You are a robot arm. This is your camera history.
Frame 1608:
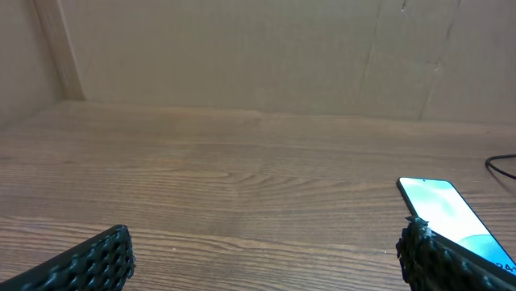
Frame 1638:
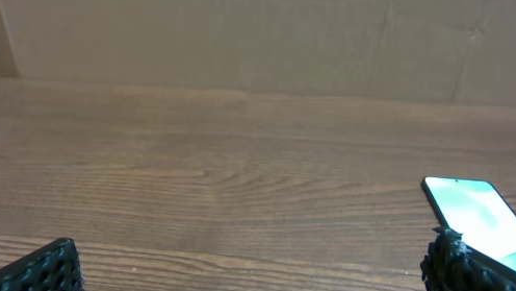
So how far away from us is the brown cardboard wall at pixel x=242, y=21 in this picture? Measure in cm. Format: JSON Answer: {"estimate_cm": 55.8}
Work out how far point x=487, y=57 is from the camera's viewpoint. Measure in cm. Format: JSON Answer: {"estimate_cm": 56.9}
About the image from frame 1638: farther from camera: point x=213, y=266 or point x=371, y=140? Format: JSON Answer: {"estimate": "point x=371, y=140"}
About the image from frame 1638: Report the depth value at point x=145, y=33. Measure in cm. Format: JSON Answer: {"estimate_cm": 57.7}
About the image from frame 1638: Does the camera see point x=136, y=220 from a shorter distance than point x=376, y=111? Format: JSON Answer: {"estimate": true}
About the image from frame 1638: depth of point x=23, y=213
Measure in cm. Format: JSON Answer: {"estimate_cm": 33.4}
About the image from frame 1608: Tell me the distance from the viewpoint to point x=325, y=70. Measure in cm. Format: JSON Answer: {"estimate_cm": 56.6}
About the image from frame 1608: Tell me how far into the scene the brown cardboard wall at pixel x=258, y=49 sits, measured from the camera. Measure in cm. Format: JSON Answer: {"estimate_cm": 55.7}
